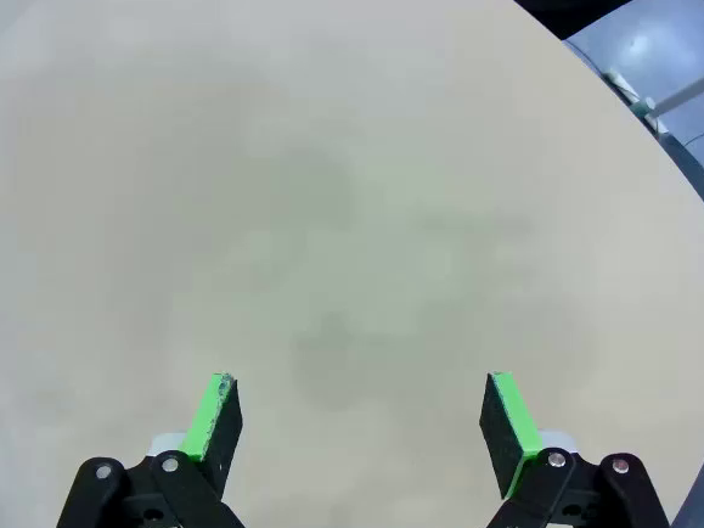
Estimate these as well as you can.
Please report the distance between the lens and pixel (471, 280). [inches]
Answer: Roughly 11.0in from the viewpoint.
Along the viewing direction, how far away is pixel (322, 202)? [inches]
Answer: Depth: 10.5in.
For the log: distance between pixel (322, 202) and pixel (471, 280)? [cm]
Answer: I'd say 10.7cm.
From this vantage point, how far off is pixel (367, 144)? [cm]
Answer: Approximately 27.7cm.
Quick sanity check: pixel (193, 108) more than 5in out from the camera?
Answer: Yes
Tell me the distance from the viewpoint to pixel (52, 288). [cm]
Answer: It's roughly 23.1cm from the lens.
